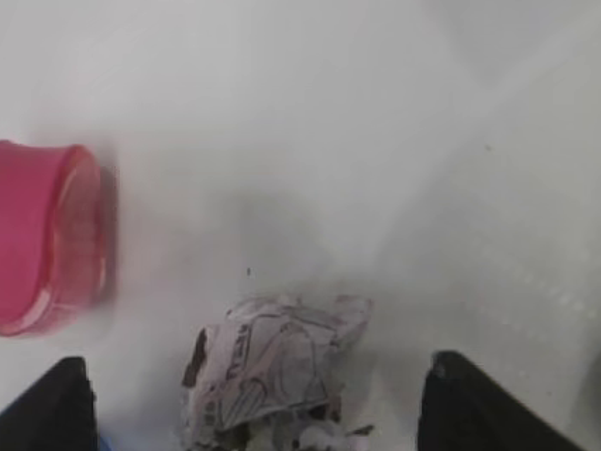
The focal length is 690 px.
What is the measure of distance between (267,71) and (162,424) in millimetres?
88

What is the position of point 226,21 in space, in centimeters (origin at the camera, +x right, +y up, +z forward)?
(-1.7, 4.6, 15.8)

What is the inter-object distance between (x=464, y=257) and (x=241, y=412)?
6.5 centimetres

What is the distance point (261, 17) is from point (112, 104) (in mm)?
40

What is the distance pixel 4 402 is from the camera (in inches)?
6.45

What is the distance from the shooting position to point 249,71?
0.520 feet

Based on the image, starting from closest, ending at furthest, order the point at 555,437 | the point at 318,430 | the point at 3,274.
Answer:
the point at 555,437 < the point at 3,274 < the point at 318,430

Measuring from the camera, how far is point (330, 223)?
0.531 ft

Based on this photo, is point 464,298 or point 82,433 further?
point 464,298

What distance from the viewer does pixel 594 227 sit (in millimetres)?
164

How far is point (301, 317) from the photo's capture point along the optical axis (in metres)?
0.141

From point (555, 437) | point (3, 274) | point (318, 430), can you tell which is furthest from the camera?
point (318, 430)

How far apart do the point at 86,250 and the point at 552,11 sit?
0.378ft

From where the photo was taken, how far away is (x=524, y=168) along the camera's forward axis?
162mm

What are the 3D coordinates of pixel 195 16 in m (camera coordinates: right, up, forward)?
(-0.024, 0.048, 0.157)

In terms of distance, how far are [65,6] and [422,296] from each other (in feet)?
0.348

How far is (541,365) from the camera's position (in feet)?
0.545

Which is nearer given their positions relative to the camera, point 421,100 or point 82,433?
point 82,433

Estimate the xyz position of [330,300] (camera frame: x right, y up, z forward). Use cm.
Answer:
(0.7, -1.8, 16.3)

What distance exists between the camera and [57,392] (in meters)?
0.099

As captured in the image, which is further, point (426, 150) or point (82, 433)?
point (426, 150)

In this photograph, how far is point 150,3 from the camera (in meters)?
0.157

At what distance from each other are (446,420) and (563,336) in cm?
7.1
